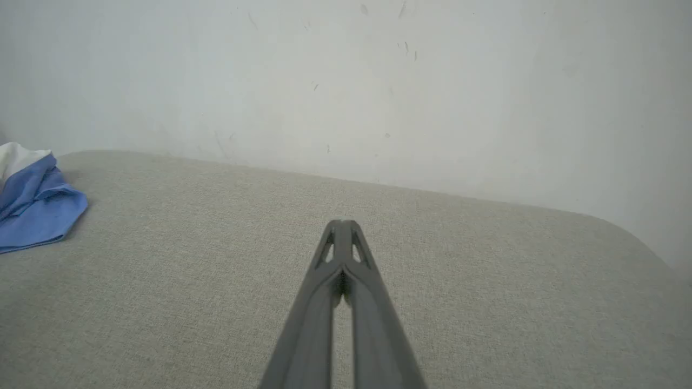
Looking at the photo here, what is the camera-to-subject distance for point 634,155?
0.496 m

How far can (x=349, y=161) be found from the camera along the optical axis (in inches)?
23.80

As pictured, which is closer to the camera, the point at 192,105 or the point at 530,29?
the point at 530,29

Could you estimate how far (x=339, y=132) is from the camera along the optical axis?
570mm

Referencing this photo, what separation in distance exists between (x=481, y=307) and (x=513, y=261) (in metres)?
0.095

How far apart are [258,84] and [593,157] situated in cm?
68.6

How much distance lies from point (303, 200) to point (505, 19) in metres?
0.430

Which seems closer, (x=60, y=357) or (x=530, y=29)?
(x=60, y=357)

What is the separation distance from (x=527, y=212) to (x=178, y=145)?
2.495 feet

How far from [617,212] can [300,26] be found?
2.528 feet

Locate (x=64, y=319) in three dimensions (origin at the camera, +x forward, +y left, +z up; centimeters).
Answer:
(21.9, 24.2, -11.0)

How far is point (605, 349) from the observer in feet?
0.764

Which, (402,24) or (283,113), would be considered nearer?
(402,24)

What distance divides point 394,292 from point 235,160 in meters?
0.529

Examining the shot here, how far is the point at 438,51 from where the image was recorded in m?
0.457

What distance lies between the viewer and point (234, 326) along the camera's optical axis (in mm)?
227

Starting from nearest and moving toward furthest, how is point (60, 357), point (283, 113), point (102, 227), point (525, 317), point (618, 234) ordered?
1. point (60, 357)
2. point (525, 317)
3. point (102, 227)
4. point (618, 234)
5. point (283, 113)

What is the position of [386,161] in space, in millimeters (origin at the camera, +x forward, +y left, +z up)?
(590, -94, 71)

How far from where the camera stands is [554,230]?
0.386 meters

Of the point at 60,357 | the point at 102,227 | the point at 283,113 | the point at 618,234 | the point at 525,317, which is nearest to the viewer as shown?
the point at 60,357

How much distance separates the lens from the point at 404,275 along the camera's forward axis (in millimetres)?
283

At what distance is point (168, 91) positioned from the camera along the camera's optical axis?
0.581 m

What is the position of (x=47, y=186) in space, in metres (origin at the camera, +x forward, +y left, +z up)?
(0.356, 0.416, 0.010)
